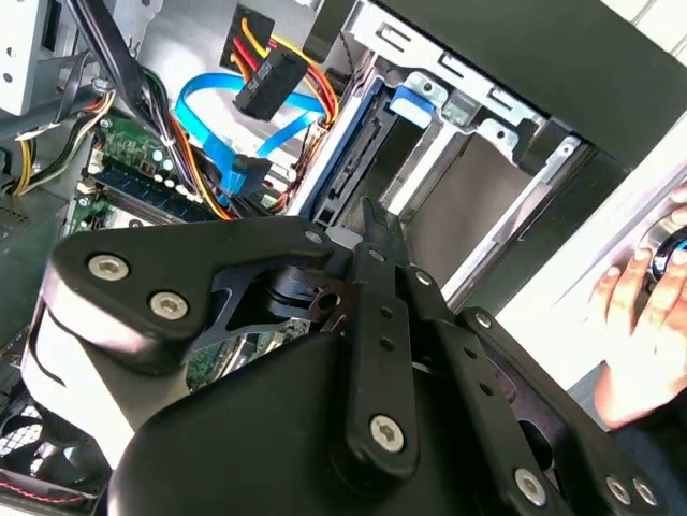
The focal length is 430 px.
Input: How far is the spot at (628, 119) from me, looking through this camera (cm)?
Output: Approximately 15.1 cm.
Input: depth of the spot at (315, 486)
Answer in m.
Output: Estimated at 0.061 m.
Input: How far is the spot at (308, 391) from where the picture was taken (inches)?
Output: The camera is 3.0 in from the spot at (308, 391).
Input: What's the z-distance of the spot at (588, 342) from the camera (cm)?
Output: Approximately 43.0 cm.
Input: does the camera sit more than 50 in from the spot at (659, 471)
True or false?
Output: False.
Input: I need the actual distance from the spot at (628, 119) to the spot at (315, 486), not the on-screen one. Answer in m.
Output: Estimated: 0.162 m.
